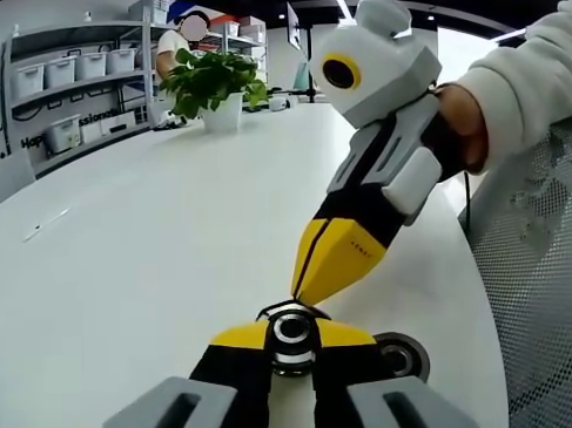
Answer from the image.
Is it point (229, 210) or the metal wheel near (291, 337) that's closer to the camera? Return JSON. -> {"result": "metal wheel near (291, 337)"}
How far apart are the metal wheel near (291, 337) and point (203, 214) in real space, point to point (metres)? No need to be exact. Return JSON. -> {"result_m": 0.20}
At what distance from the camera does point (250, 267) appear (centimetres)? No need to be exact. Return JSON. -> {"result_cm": 20}
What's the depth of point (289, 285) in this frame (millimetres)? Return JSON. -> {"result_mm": 179}
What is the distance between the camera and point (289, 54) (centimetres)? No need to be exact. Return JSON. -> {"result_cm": 471}
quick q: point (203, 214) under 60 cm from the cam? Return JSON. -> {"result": true}
